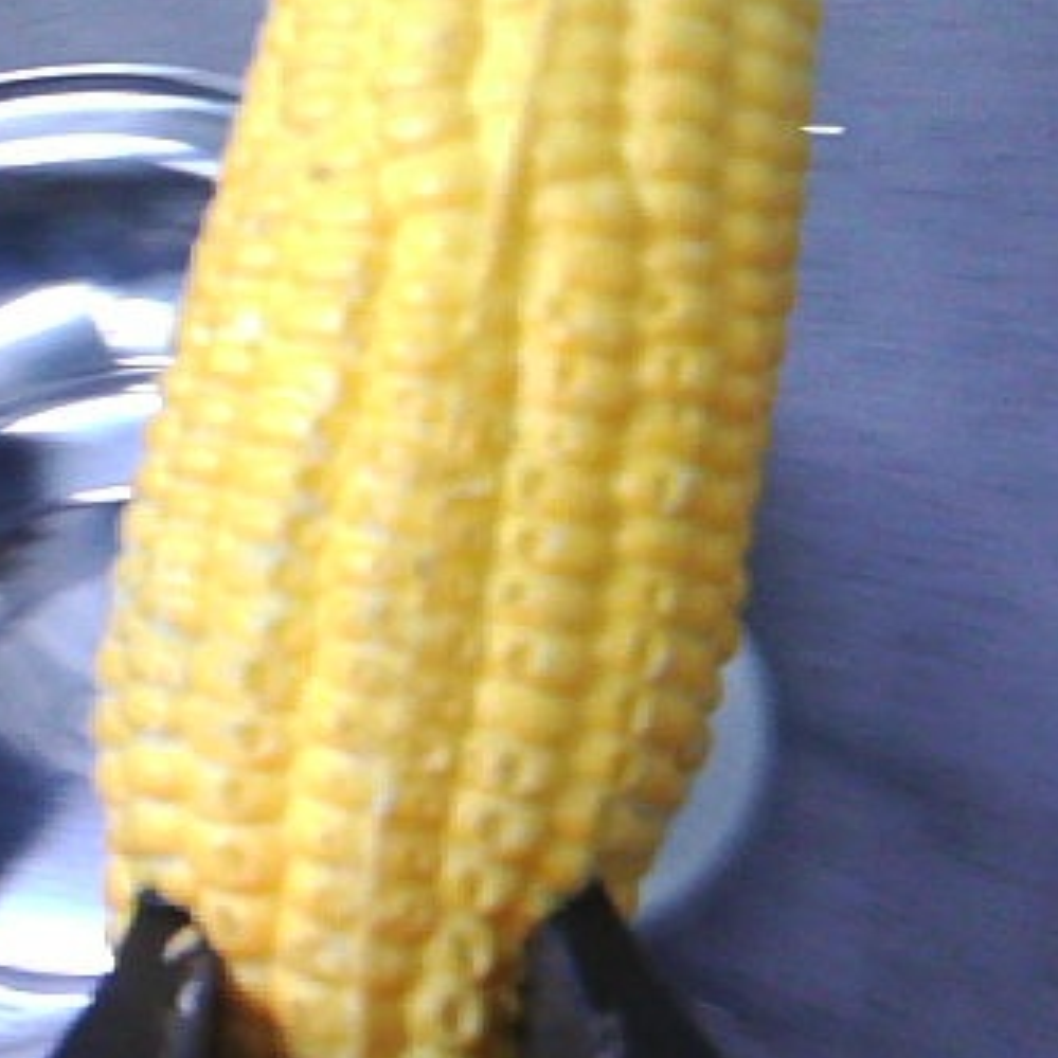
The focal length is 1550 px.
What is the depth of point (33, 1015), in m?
0.36
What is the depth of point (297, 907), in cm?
9.2
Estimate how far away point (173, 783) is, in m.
0.10
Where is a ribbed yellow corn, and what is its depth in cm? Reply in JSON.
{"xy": [424, 633], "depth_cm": 9.0}
